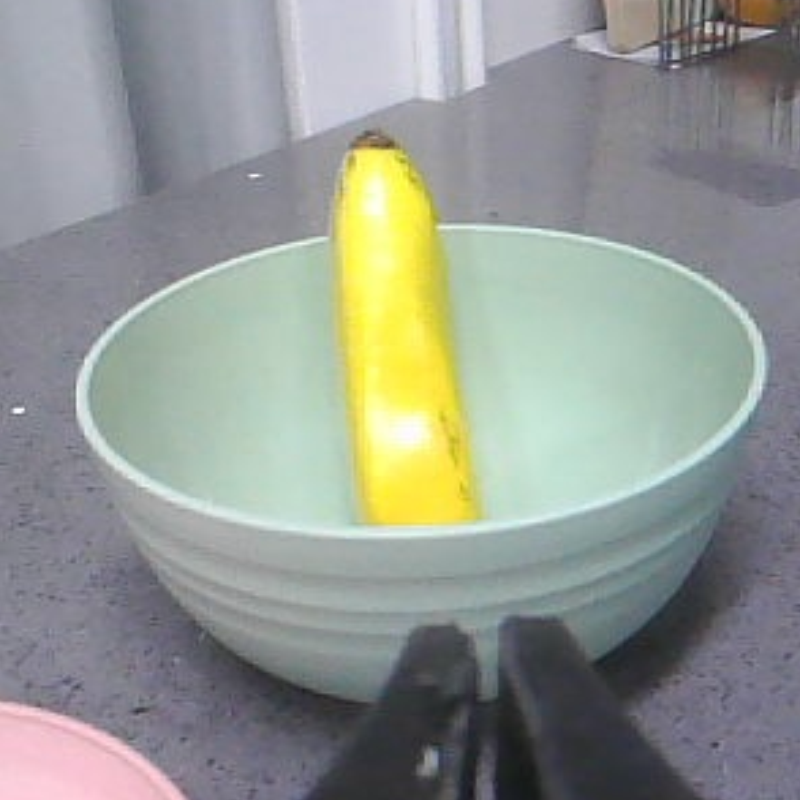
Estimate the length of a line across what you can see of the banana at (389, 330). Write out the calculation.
Actual span ≈ 3.8 cm
Edges: (338, 337), (452, 323)
Span in the image = √((452 - 338)² + (337 - 323)²) = 115 px
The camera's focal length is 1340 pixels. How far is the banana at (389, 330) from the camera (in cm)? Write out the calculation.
Depth = focal length · actual span / span in the image = 1340 · 3.8 / 115 = 44.3 cm
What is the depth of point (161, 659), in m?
0.408
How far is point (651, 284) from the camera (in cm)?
44.1
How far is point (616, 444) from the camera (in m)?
0.450
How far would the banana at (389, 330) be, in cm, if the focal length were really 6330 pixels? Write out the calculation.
Depth = focal length · actual span / span in the image = 6330 · 3.8 / 115 = 209.2 cm
